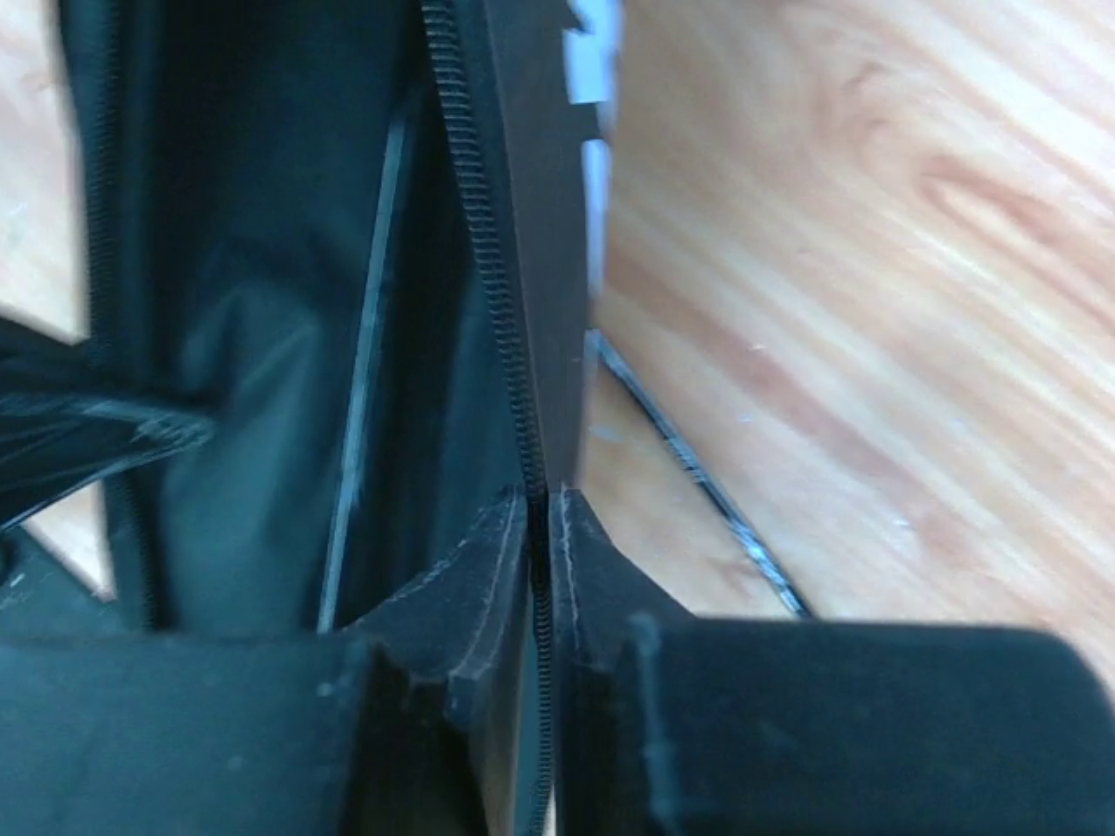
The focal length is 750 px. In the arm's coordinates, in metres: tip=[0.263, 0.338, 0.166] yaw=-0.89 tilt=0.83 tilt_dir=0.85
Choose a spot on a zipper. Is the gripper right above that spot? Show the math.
Zipper: pixel (485, 218)
Spot straight below the gripper: (594, 437)
Gap right in the image ≈ 0.003 m
Gap up in the image ≈ 0.052 m
Image right, in the arm's axes = (cos(yaw), sin(yaw)) = (cos(-0.89), sin(-0.89)) = (0.629, -0.777)
Image up, in the arm's axes = (-sin(yaw), cos(yaw)) = (0.777, 0.629)
Move = gap right × image right + gap up × image up = 0.003 × (0.629, -0.777) + 0.052 × (0.777, 0.629) = (0.042, 0.030) m
Goal = tip + move = (0.263, 0.338) + (0.042, 0.030) = (0.305, 0.368) m
Distance to move = √(0.042² + 0.030²) = 0.052 m
Lined up (within 0.02 m)? 0.052 ≥ 0.02, so no
